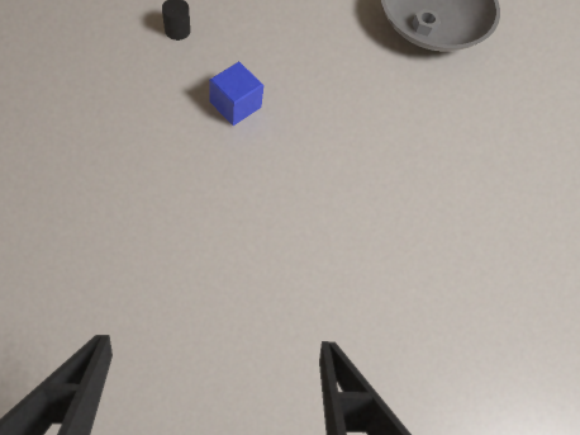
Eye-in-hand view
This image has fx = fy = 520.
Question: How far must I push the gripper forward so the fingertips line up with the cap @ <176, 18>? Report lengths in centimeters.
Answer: about 27.7cm

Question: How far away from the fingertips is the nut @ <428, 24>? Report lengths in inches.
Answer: about 12.9in

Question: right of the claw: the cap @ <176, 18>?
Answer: no

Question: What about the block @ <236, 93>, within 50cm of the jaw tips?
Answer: yes

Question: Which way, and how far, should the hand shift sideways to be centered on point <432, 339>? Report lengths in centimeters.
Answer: right by 10.7cm

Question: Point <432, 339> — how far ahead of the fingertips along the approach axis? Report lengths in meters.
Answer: about 0.123m

